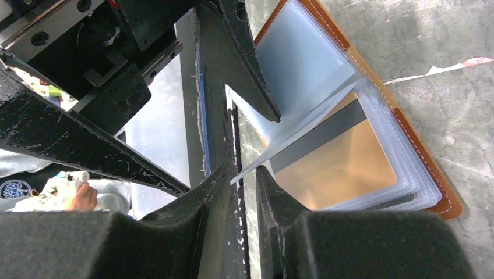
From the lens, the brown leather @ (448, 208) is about 4.5 inches away.
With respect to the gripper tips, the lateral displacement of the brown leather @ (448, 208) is 3.8 inches right.
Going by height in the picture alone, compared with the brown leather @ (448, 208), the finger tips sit higher.
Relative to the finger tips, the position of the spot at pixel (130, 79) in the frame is higher.
